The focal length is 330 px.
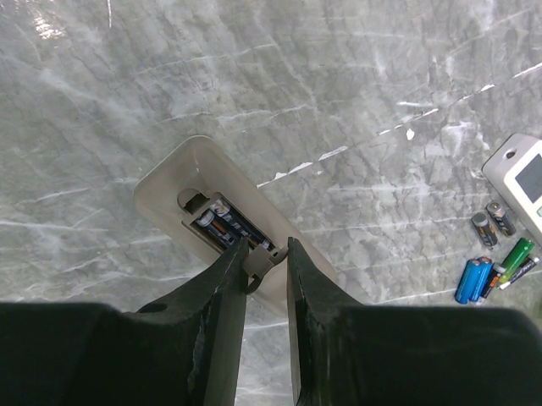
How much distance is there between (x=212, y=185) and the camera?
165 mm

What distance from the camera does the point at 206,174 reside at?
0.163m

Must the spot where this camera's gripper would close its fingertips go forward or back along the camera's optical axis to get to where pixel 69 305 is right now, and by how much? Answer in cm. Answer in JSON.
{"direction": "back", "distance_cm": 11.5}

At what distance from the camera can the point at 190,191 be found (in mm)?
162

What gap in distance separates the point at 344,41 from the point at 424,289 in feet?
0.695

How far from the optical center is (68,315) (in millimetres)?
33

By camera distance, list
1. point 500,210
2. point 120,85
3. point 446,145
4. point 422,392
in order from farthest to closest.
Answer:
point 500,210
point 446,145
point 120,85
point 422,392

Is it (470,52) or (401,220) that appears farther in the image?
(401,220)

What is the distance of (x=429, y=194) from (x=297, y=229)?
0.098 metres

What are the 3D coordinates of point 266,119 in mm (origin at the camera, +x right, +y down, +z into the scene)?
(-6, -42, 171)

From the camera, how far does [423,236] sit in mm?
248

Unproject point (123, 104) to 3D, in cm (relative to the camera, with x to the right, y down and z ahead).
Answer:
(-6.9, -4.3, 14.8)

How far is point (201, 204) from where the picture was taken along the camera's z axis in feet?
0.537

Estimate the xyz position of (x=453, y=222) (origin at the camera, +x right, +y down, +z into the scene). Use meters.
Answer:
(0.133, 0.016, 0.251)

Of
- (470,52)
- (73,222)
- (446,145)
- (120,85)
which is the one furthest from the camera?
(446,145)

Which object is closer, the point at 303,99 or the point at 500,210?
the point at 303,99

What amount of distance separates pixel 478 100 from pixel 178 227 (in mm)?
194

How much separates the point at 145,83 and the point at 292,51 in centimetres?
7.0

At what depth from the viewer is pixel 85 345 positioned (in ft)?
0.104

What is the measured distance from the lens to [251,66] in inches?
6.18

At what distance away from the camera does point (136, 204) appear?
167 mm

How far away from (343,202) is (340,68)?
3.16 inches

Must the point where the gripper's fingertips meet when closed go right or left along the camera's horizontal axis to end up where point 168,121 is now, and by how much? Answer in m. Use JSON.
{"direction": "left", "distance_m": 0.046}

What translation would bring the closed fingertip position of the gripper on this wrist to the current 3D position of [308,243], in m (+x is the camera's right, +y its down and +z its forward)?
(0.026, 0.009, 0.065)

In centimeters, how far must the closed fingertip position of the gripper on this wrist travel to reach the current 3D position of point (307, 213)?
6.3

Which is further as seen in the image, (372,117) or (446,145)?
(446,145)

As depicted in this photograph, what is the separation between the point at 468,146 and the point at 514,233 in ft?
0.322
